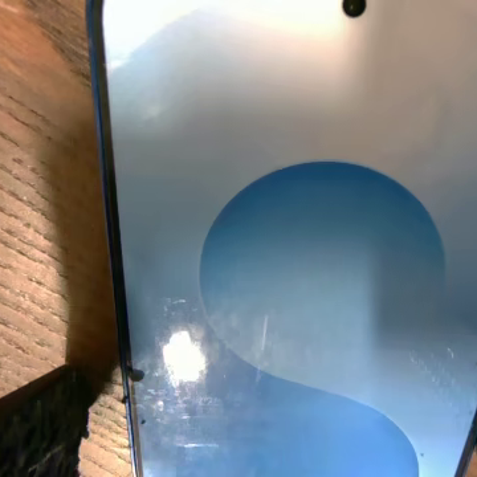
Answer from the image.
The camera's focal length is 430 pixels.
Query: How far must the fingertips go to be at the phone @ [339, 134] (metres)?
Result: approx 0.058 metres
